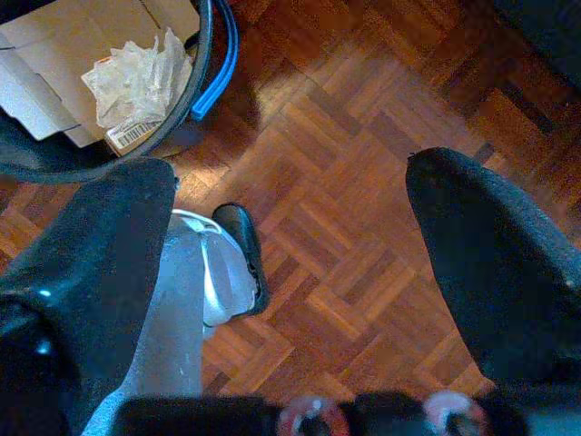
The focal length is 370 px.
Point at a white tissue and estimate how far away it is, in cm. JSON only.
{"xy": [138, 84], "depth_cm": 44.2}
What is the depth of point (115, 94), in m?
0.452
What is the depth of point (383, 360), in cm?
65.1
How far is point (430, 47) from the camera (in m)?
0.602
